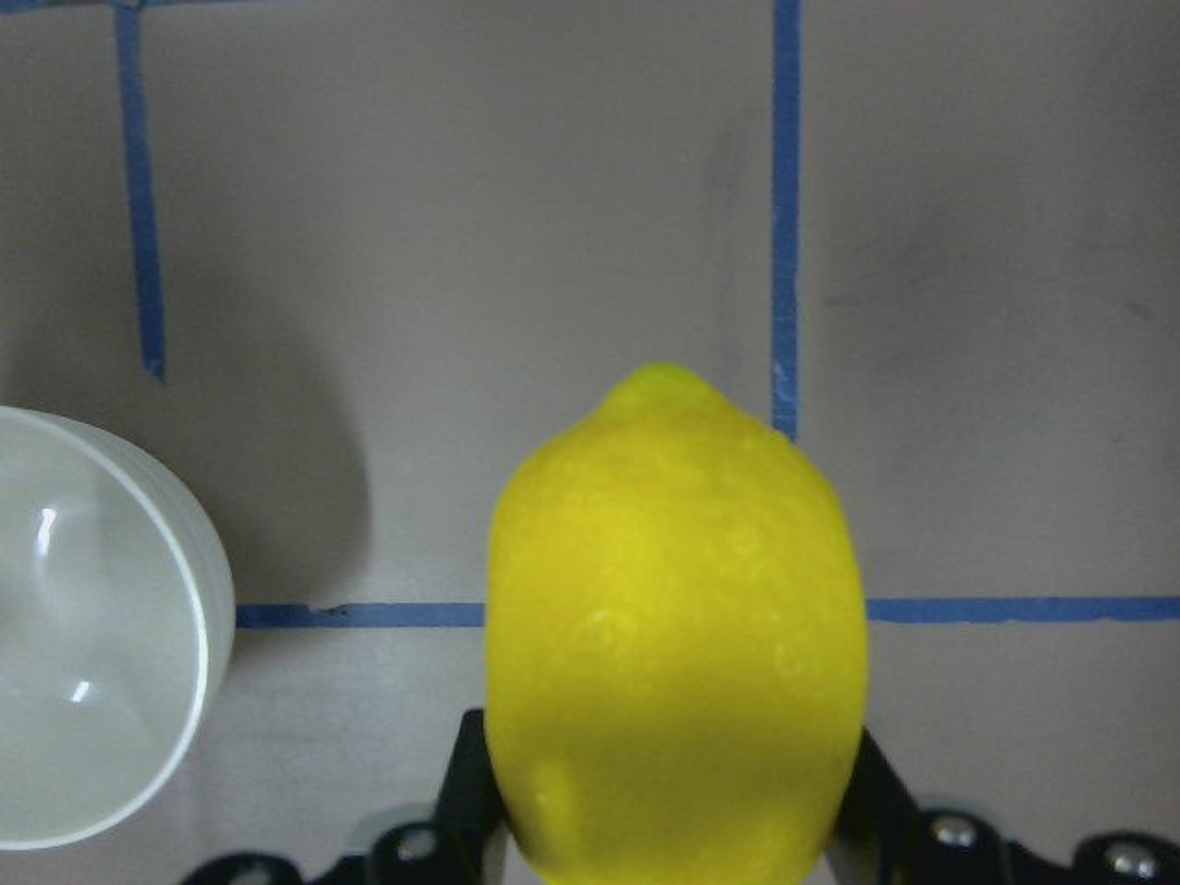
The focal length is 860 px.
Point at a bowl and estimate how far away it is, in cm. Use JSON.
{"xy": [117, 589], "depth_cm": 34.6}
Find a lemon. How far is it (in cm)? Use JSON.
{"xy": [677, 646], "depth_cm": 12.0}
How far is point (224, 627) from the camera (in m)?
0.294
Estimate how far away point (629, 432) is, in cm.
13.4
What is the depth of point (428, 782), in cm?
35.4
